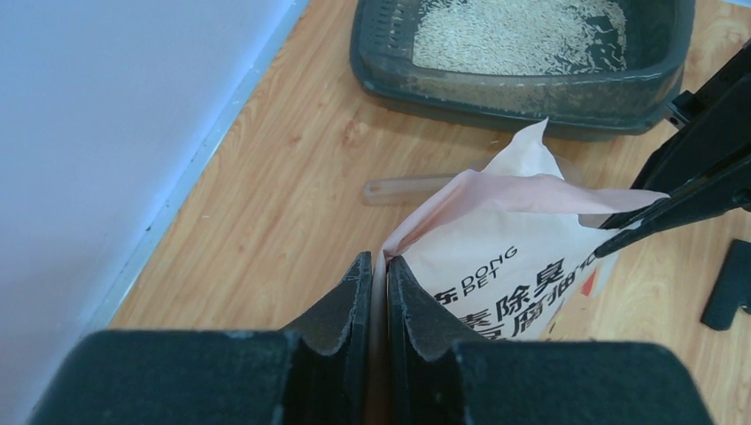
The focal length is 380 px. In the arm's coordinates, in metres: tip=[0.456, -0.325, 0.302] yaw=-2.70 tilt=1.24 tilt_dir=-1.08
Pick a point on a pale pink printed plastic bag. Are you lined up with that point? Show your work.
Pale pink printed plastic bag: pixel (493, 243)
Spot straight below the gripper: (416, 321)
Offset right in the picture ≈ 0.050 m
Offset up in the picture ≈ 0.016 m
Picture right, in the arm's axes = (cos(yaw), sin(yaw)) = (cos(-2.70), sin(-2.70)) = (-0.904, -0.427)
Picture up, in the arm's axes = (-sin(yaw), cos(yaw)) = (0.427, -0.904)
Move = offset right * picture right + offset up * picture up = 0.050 * (-0.904, -0.427) + 0.016 * (0.427, -0.904) = (-0.038, -0.036) m
New position = tip + move = (0.456, -0.325) + (-0.038, -0.036) = (0.418, -0.361) m
Distance to move = sqrt((-0.038)^2 + (-0.036)^2) = 0.052 m
Lined up (within 0.02 m)? 0.052 >= 0.02, so no
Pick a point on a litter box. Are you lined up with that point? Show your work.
Litter box: pixel (600, 105)
Spot straight below the gripper: (416, 321)
Offset right in the picture ≈ 0.188 m
Offset up in the picture ≈ 0.194 m
Picture right, in the arm's axes = (cos(yaw), sin(yaw)) = (cos(-2.70), sin(-2.70)) = (-0.904, -0.427)
Picture up, in the arm's axes = (-sin(yaw), cos(yaw)) = (0.427, -0.904)
Move = offset right * picture right + offset up * picture up = 0.188 * (-0.904, -0.427) + 0.194 * (0.427, -0.904) = (-0.087, -0.256) m
New position = tip + move = (0.456, -0.325) + (-0.087, -0.256) = (0.369, -0.581) m
Distance to move = sqrt((-0.087)^2 + (-0.256)^2) = 0.270 m
Lined up (within 0.02 m)? 0.270 >= 0.02, so no
